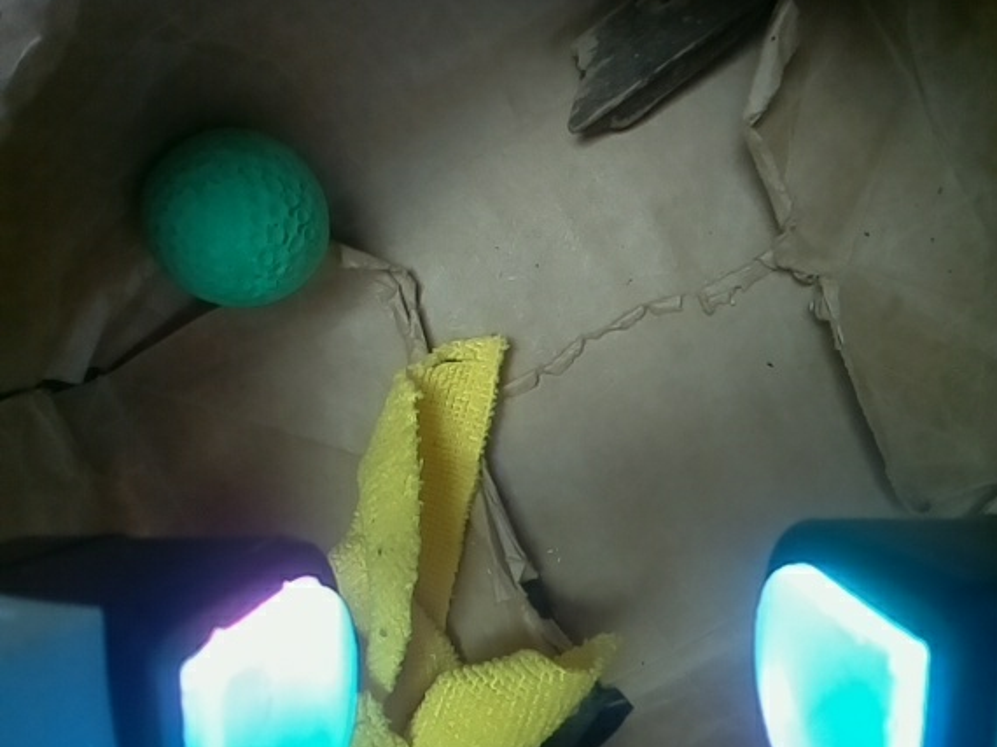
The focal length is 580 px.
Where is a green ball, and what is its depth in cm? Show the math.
Pixel: (237, 217)
Edges: (177, 143), (295, 291)
Span in the image = sqrt((295 - 177)**2 + (291 - 143)**2) = 189 px
Actual span ~ 3.9 cm
Depth = focal length * actual span / span in the image = 580 * 3.9 / 189 = 12.0 cm
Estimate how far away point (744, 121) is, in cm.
14.8
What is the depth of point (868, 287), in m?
0.15
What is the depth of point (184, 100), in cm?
11.4
